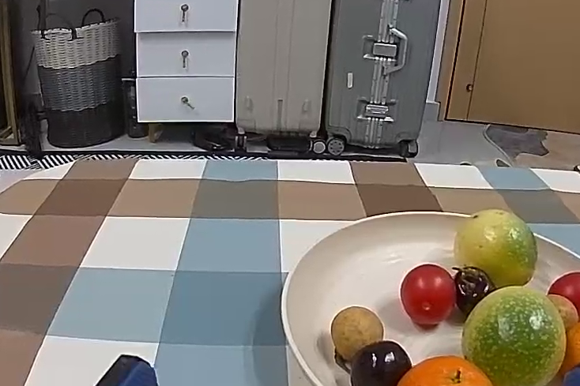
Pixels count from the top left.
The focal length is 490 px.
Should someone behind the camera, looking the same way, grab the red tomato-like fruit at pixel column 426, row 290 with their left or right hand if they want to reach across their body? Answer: left
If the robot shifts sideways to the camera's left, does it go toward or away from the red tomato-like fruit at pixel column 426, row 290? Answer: away from
